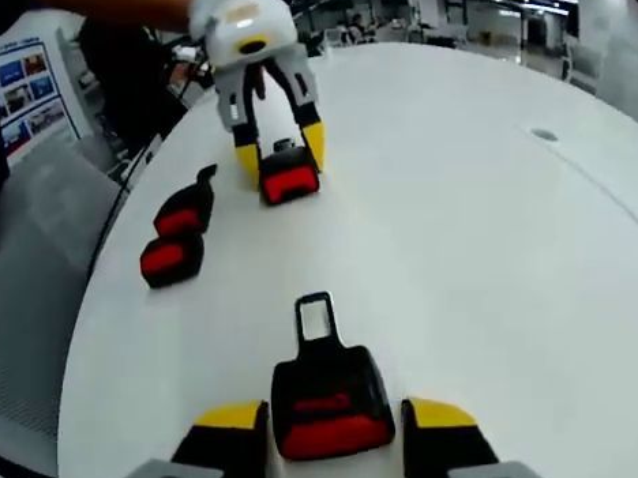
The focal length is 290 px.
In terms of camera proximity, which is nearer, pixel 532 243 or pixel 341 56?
pixel 532 243

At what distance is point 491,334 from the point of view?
129mm

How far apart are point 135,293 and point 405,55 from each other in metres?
1.108

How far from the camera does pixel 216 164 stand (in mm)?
362

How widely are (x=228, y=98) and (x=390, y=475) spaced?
304 millimetres

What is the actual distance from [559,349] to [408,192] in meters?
0.169

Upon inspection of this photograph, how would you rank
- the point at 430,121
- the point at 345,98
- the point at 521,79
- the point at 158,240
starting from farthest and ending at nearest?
the point at 521,79
the point at 345,98
the point at 430,121
the point at 158,240

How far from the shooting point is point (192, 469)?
0.049 m

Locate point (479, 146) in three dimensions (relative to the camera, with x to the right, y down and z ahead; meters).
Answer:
(0.178, -0.110, 0.277)

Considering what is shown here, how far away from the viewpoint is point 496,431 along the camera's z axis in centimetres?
9.2

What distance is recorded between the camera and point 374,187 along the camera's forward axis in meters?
0.249

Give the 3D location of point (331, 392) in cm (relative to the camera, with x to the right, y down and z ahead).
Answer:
(0.5, 6.1, 10.3)

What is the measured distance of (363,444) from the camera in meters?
0.091

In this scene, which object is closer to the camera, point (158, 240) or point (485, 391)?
point (485, 391)

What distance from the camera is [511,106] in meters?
0.373

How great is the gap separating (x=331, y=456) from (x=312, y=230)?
16.1 centimetres

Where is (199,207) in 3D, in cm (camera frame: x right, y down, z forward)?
(-10.8, -3.1, 24.5)

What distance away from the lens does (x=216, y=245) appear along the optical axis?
0.237 metres

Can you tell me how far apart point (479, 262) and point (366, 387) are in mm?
116

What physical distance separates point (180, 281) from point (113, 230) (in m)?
0.212

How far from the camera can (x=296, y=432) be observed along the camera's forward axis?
94 mm

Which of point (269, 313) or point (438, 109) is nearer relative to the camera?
point (269, 313)

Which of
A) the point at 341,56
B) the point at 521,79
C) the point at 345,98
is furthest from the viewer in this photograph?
the point at 341,56
